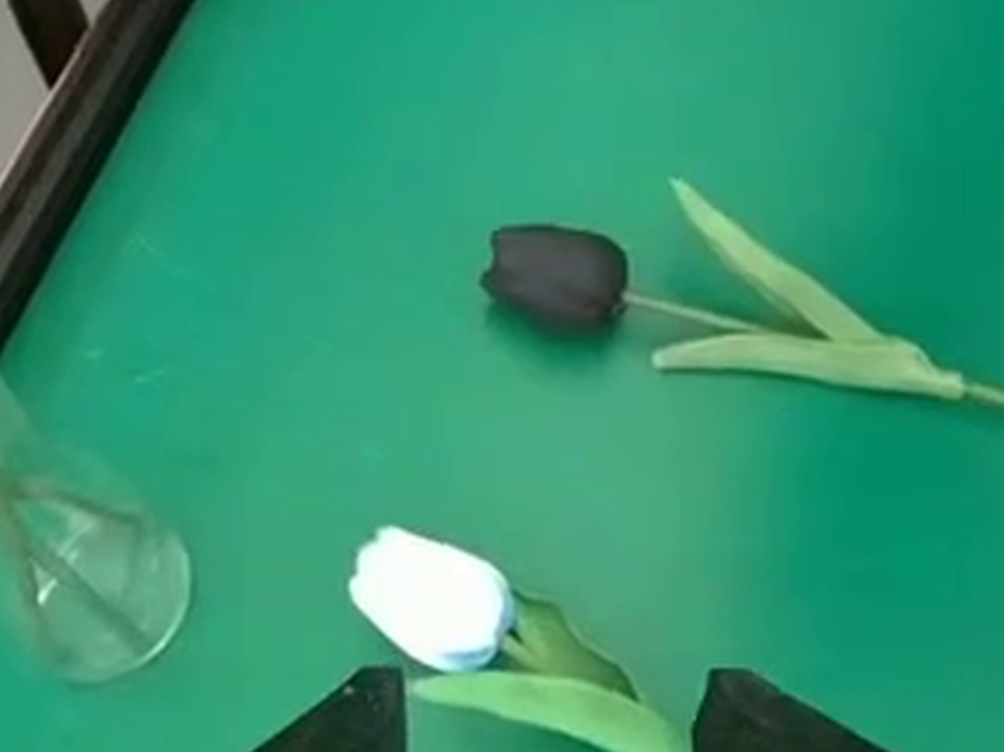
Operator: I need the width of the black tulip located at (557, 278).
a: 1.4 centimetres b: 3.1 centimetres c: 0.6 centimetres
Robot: b: 3.1 centimetres
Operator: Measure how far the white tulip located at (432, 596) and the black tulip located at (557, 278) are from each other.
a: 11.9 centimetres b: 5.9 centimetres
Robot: a: 11.9 centimetres
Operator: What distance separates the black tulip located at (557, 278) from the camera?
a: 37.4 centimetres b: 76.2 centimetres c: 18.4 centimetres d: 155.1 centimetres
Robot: a: 37.4 centimetres
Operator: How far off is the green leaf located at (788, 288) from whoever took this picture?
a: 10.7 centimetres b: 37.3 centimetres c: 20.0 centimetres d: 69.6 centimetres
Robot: b: 37.3 centimetres
